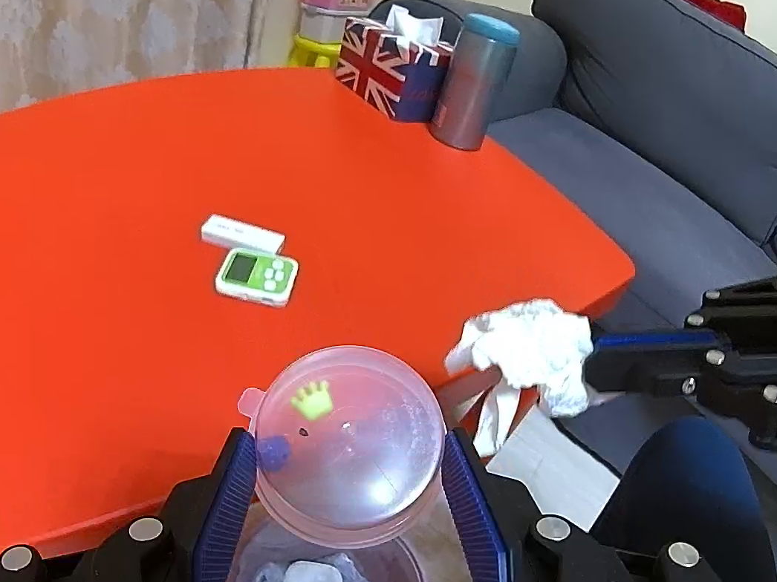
To grasp the green timer at pixel (255, 277), the gripper must open about 0.048 metres.
The real-world distance between the teal lid at pixel (482, 25) and the white USB-style stick at pixel (226, 233) is approximately 0.345 metres.
From where the picture was taken, the white USB-style stick at pixel (226, 233) is about 0.301 metres away.
